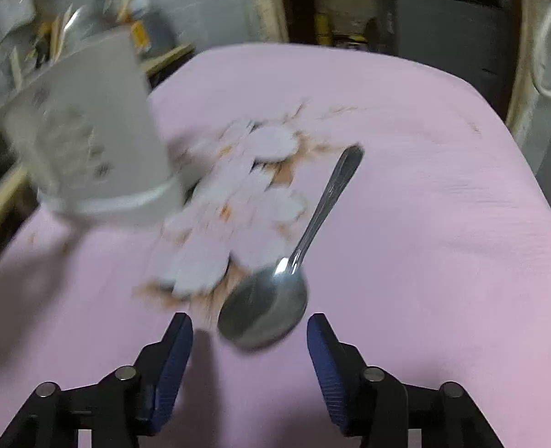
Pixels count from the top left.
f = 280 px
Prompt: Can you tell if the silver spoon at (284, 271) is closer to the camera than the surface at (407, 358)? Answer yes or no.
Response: No

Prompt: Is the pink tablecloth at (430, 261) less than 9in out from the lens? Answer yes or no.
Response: Yes

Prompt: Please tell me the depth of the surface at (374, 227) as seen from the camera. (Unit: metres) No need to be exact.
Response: About 0.16m

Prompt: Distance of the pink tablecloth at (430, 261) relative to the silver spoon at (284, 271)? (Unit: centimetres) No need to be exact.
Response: About 8cm

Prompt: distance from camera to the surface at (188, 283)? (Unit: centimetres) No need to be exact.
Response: About 15cm

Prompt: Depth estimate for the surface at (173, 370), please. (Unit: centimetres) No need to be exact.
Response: About 8cm

